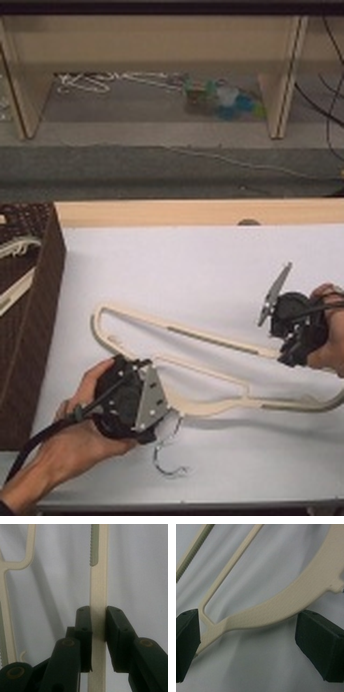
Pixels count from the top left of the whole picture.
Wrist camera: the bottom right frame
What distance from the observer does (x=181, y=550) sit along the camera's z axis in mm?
216

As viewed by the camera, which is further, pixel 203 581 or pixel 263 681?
pixel 203 581

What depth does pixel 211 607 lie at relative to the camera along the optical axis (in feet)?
0.49

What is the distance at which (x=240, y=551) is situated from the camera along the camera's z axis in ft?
0.55

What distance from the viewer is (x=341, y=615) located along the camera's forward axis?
0.366 feet

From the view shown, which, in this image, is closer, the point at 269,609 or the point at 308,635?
the point at 308,635

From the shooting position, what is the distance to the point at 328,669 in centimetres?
7.3

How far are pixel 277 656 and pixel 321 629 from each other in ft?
0.15

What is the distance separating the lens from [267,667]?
11.2 centimetres

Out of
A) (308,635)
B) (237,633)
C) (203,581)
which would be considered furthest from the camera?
(203,581)

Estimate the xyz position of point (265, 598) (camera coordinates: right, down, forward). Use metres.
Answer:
(0.004, -0.008, 0.135)

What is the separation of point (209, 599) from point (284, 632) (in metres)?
0.08

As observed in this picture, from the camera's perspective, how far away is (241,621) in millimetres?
122

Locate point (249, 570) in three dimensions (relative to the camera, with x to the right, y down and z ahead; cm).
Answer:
(-1.1, -3.8, 15.3)

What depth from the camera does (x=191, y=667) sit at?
0.411 ft

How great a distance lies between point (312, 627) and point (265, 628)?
47 mm

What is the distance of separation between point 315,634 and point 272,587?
66 millimetres
